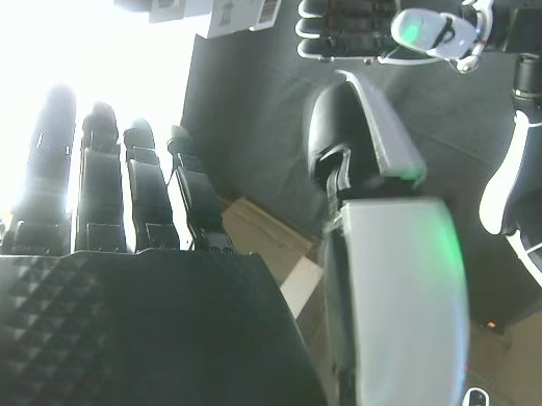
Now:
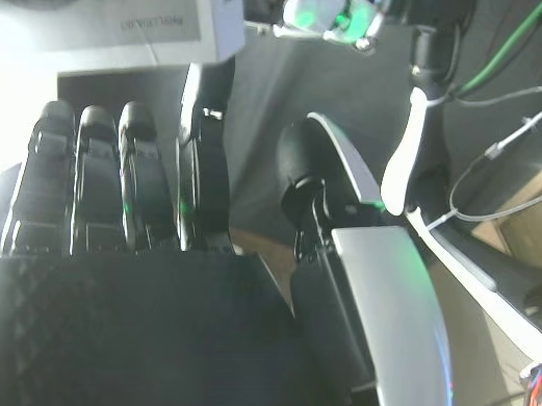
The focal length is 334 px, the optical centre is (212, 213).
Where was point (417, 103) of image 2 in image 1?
[519, 125]
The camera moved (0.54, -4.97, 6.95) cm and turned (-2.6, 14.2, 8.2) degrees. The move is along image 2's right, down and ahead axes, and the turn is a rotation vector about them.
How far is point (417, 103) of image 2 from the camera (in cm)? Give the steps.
Match in image 1: (519, 125)
Lens distortion: too large to triangulate
Estimated depth ~ 46.1 cm
